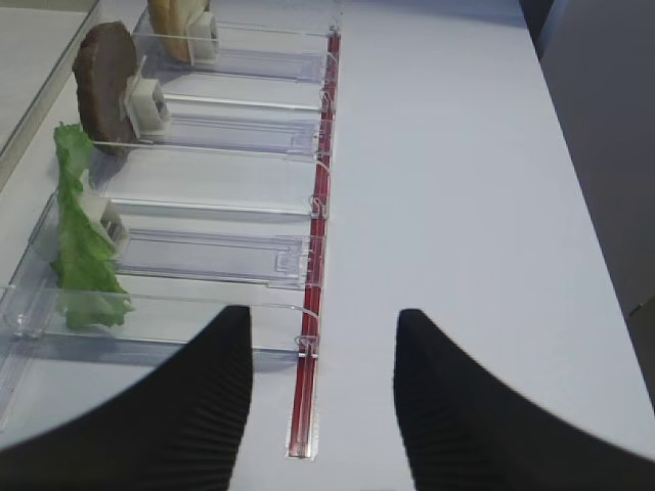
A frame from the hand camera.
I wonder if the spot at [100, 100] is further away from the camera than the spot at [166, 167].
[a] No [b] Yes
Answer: a
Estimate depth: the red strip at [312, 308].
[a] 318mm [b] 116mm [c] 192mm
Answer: a
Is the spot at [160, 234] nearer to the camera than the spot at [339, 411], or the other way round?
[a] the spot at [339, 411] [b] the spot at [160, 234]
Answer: a
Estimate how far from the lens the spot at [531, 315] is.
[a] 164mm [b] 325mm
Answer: b
